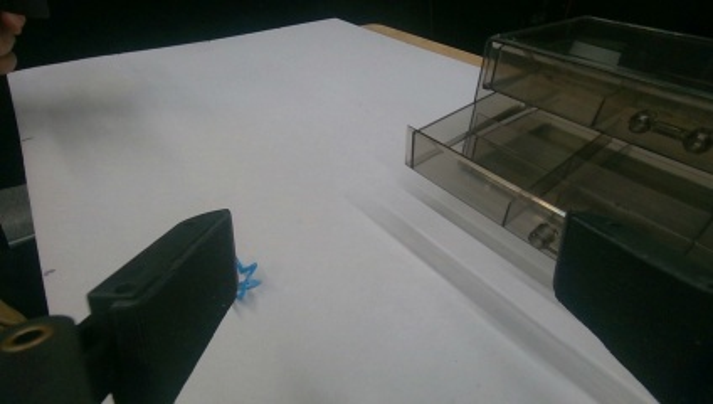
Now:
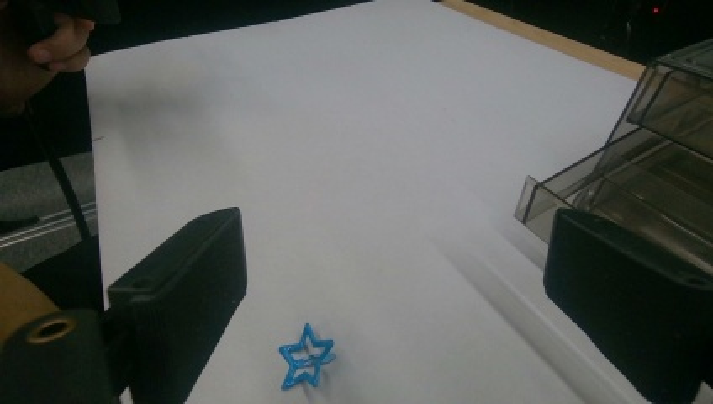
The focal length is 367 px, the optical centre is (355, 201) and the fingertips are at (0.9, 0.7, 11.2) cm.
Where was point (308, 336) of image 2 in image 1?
[237, 270]
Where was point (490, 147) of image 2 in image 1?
[397, 129]
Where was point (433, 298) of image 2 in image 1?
[345, 236]
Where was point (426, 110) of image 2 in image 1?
[344, 105]
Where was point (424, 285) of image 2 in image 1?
[338, 227]
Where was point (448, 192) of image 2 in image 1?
[359, 162]
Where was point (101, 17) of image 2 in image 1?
[31, 13]
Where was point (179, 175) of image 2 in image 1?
[115, 166]
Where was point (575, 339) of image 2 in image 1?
[458, 252]
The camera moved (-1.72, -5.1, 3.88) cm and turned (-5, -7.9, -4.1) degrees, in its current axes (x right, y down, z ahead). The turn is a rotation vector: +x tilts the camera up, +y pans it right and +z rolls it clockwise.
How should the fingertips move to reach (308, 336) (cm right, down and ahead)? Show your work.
Same point in image 1: (237, 270)
Lens distortion: small
Without the rotation = (237, 270) rotated by (5, 7.9, 4.1) degrees = (289, 229)
Disparity in y = 229 - 336 = -107 px
Pixels from centre = 229 - 201 = 28 px
Depth = (focal length * move down - pixels from centre * move ahead) / disparity = (367 * (-5.1) - 28 * 3.88) / (-107) = (-1871.7 - 108.64) / (-107) = -1980.34 / (-107) = 18.5 cm
Right of the camera = (x - centre x) * depth / focal length = (308 - 355) * 18.5 / 367 = -2.4 cm
Down from the camera = (y - centre y) * depth / focal length = (336 - 201) * 18.5 / 367 = 6.8 cm
From the fingertips = (right, down, depth) - fingertips = (-2.4, 6.8, 18.5) - (0.9, 0.7, 11.2) = (-3.3, 6.1, 7.3) cm
If I closed now, would that point be between the fingertips? no
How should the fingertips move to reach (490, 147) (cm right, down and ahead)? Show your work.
Same point in image 1: (397, 129)
Lens distortion: small
Without the rotation = (397, 129) rotated by (5, 7.9, 4.1) degrees = (457, 98)
Disparity in y = 98 - 147 = -49 px
Pixels from centre = 98 - 201 = -103 px
Depth = (focal length * move down - pixels from centre * move ahead) / disparity = (367 * (-5.1) - (-103) * 3.88) / (-49) = (-1871.7 - (-399.64)) / (-49) = -1472.06 / (-49) = 30.0 cm
Right of the camera = (x - centre x) * depth / focal length = (490 - 355) * 30.0 / 367 = 11.0 cm
Down from the camera = (y - centre y) * depth / focal length = (147 - 201) * 30.0 / 367 = -4.4 cm
From the fingertips = (right, down, depth) - fingertips = (11.0, -4.4, 30.0) - (0.9, 0.7, 11.2) = (10.1, -5.1, 18.8) cm
If I closed now, would that point be between the fingertips? no
